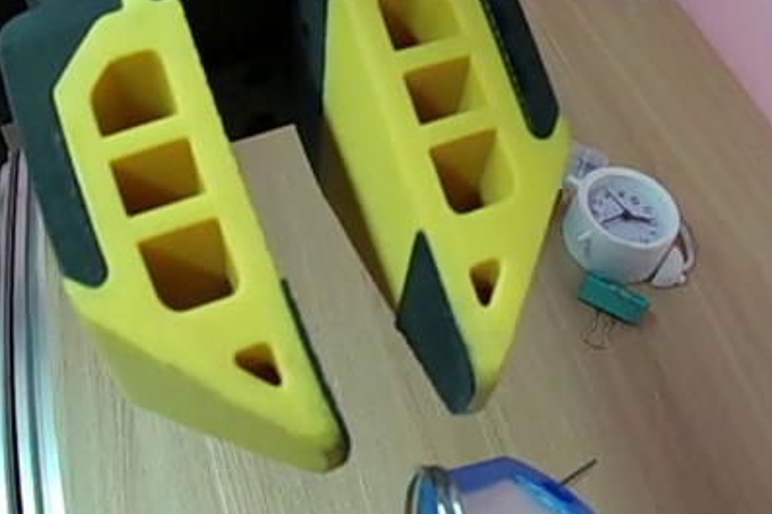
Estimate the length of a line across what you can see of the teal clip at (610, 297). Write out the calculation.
Real size ≈ 5.5 cm
Edges: (580, 282), (645, 315)
Size in the image = √((645 − 580)² + (315 − 282)²) = 73 px
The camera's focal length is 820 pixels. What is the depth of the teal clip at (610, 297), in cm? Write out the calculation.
Depth = focal length × real size ÷ size in the image = 820 × 5.5 ÷ 73 = 61.8 cm
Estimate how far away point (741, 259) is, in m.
0.684
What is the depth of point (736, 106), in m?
0.832
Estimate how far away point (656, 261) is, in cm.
62.9
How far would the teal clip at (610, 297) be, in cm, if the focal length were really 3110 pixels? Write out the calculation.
Depth = focal length × real size ÷ size in the image = 3110 × 5.5 ÷ 73 = 234.3 cm
